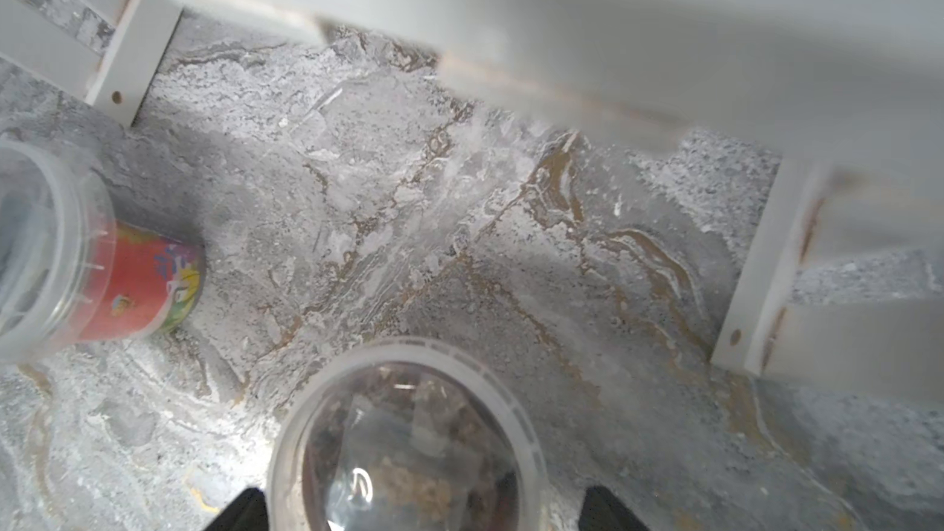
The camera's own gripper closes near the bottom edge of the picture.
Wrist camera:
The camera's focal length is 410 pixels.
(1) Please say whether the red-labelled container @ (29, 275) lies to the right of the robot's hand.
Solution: No.
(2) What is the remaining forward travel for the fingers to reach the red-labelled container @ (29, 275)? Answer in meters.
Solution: 0.053
